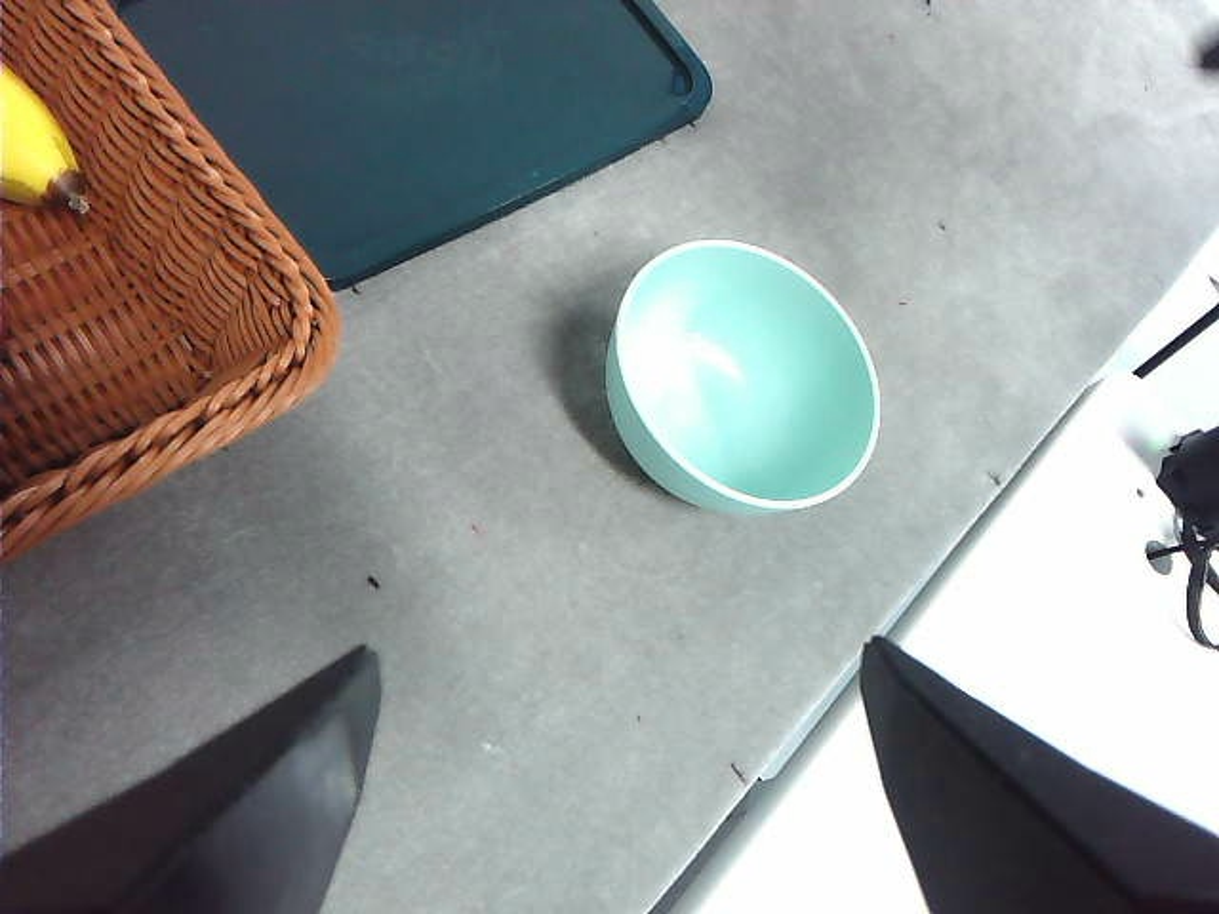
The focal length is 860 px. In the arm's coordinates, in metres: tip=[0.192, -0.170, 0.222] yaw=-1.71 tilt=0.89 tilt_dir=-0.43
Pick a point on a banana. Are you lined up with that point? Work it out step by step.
Banana: pixel (40, 172)
Spot straight below the gripper: (432, 808)
Gap right in the image ≈ -0.151 m
Gap up in the image ≈ 0.181 m
Image right, in the arm's axes = (cos(yaw), sin(yaw)) = (cos(-1.71), sin(-1.71)) = (-0.139, -0.990)
Image up, in the arm's axes = (-sin(yaw), cos(yaw)) = (0.990, -0.139)
Move = gap right * image right + gap up * image up = -0.151 * (-0.139, -0.990) + 0.181 * (0.990, -0.139) = (0.200, 0.124) m
New position = tip + move = (0.192, -0.170) + (0.200, 0.124) = (0.392, -0.046) m
Length of the move = sqrt(0.200^2 + 0.124^2) = 0.235 m
Lined up (within 0.02 m)? 0.235 >= 0.02, so no
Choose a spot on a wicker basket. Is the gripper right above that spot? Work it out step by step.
Wicker basket: pixel (172, 318)
Spot straight below the gripper: (432, 808)
Gap right in the image ≈ -0.111 m
Gap up in the image ≈ 0.158 m
Image right, in the arm's axes = (cos(yaw), sin(yaw)) = (cos(-1.71), sin(-1.71)) = (-0.139, -0.990)
Image up, in the arm's axes = (-sin(yaw), cos(yaw)) = (0.990, -0.139)
Move = gap right * image right + gap up * image up = -0.111 * (-0.139, -0.990) + 0.158 * (0.990, -0.139) = (0.172, 0.088) m
New position = tip + move = (0.192, -0.170) + (0.172, 0.088) = (0.364, -0.082) m
Length of the move = sqrt(0.172^2 + 0.088^2) = 0.193 m
Lined up (within 0.02 m)? 0.193 >= 0.02, so no
